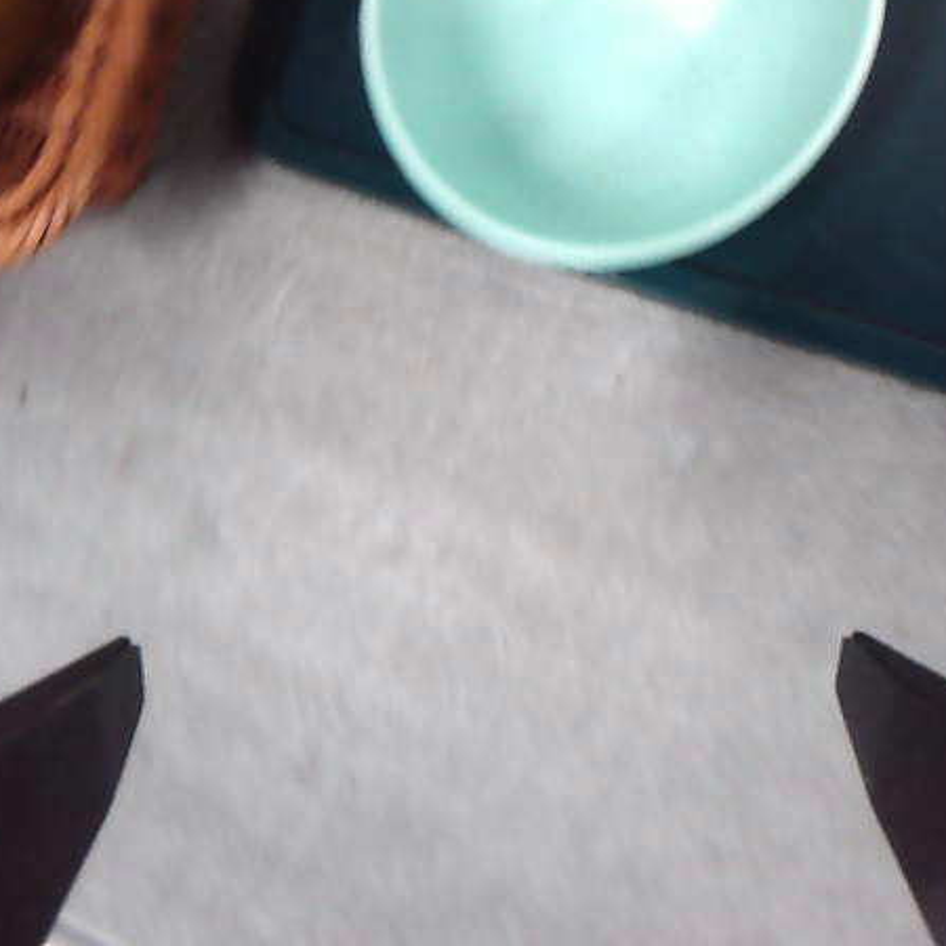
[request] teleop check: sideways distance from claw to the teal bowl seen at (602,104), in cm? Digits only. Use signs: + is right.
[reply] +3.2
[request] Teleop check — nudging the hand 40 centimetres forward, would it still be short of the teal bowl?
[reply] No
